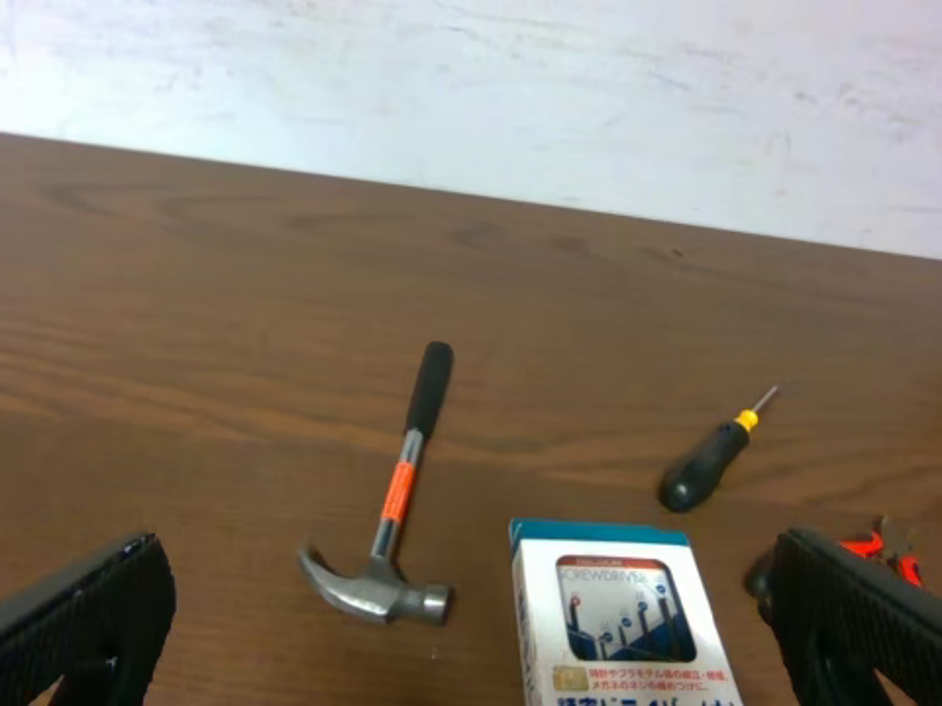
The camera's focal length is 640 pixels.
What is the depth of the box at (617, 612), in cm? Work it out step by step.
Actual size ~ 7.8 cm
Opposite edges: (517, 612), (711, 612)
Size in the image = 711 - 517 = 194 px
Depth = focal length * actual size / size in the image = 640 * 7.8 / 194 = 25.7 cm
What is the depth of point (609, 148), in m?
0.564
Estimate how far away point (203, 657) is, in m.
0.235
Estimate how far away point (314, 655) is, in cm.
24.2
